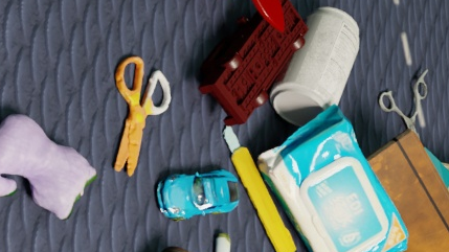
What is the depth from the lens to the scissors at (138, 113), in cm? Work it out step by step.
Edges: (132, 55), (132, 175)
Physical span parallel to the image plane ≈ 12.1 cm
Span in pixels = 175 - 55 = 120 px
Focal length ≈ 960 px
Depth = focal length × physical span / span in pixels = 960 × 12.1 / 120 = 96.8 cm
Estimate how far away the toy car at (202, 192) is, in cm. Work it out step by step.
Edges: (156, 198), (237, 191)
Physical span parallel to the image plane ≈ 8.5 cm
Span in pixels = √((237 - 156)² + (198 - 191)²) = 81 px
Depth = focal length × physical span / span in pixels = 960 × 8.5 / 81 = 100.7 cm
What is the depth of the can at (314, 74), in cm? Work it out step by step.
Edges: (346, 12), (290, 124)
Physical span parallel to the image plane ≈ 14.9 cm
Span in pixels = √((346 - 290)² + (124 - 12)²) = 125 px
Depth = focal length × physical span / span in pixels = 960 × 14.9 / 125 = 114.4 cm
